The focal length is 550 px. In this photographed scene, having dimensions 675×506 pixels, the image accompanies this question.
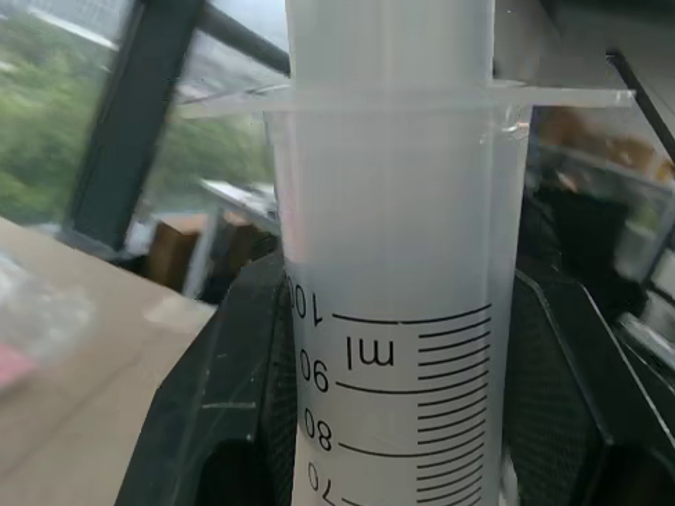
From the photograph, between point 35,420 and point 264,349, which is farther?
point 35,420

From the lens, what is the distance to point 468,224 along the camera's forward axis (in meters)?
0.070

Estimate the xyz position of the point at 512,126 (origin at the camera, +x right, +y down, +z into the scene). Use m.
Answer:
(0.023, -0.017, 0.071)

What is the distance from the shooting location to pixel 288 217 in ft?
0.255

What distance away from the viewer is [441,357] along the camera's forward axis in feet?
0.242

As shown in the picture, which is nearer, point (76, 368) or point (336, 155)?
point (336, 155)

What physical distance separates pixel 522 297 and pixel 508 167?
2.0 cm

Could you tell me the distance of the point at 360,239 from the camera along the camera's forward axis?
70 mm

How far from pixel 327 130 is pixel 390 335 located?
0.028 m

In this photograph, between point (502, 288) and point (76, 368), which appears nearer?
point (502, 288)

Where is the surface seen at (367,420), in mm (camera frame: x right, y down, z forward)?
(4, 23, 76)

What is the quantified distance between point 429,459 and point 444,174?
0.040 meters

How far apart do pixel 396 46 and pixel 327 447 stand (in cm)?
5.8

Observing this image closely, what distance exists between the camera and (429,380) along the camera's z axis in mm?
74

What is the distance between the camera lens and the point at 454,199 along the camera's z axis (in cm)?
6.9

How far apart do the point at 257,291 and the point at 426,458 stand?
0.034m

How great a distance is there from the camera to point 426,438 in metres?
0.077

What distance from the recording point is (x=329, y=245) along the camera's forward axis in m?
0.072

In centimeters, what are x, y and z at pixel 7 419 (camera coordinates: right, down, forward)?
(-21.3, 10.8, 35.2)

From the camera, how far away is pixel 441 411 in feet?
0.250
